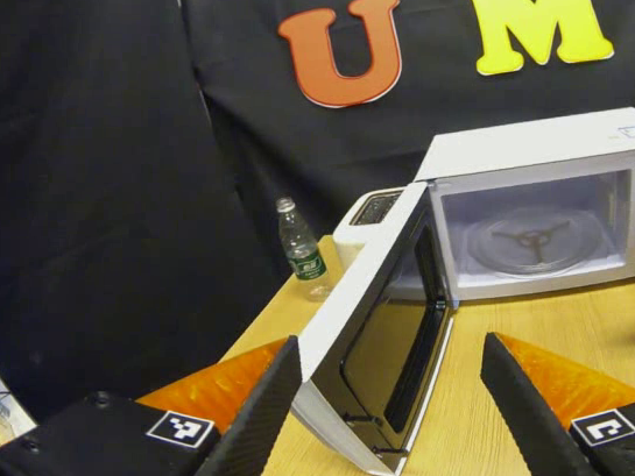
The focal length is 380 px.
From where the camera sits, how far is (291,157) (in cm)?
99.3

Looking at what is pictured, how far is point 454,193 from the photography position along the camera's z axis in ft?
1.553

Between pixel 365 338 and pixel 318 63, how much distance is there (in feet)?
2.719

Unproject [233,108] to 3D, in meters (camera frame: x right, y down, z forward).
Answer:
(-0.243, -0.387, 0.947)

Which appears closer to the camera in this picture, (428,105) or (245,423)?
(245,423)

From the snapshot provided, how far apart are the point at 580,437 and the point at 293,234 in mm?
621

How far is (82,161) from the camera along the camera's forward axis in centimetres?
76.9

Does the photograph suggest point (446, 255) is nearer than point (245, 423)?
No

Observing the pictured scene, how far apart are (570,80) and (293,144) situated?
763 mm

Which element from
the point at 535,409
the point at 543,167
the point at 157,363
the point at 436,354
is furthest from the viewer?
the point at 157,363

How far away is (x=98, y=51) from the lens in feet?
2.348

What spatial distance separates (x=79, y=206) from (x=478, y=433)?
3.074 ft

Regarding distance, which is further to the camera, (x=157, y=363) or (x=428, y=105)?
(x=157, y=363)

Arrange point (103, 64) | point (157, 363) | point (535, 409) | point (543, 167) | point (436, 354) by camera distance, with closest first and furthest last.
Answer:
point (535, 409)
point (543, 167)
point (436, 354)
point (103, 64)
point (157, 363)

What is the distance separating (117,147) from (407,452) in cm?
91.5

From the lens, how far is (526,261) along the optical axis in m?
0.542

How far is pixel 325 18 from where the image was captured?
805mm

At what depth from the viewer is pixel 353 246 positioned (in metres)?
0.597

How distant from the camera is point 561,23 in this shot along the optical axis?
2.028 ft

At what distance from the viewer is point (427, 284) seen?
513mm

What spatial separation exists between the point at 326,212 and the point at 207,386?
95.5 cm

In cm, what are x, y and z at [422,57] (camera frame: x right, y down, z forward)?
(24.6, -50.4, 78.9)

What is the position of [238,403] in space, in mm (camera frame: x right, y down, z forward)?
(-28, 60, 108)
